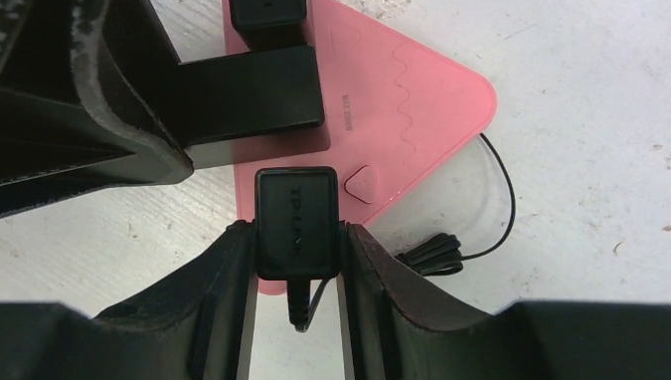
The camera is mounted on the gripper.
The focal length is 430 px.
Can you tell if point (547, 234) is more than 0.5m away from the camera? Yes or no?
no
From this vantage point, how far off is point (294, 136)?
0.152m
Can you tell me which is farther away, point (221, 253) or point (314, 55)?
point (314, 55)
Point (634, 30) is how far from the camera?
0.232m
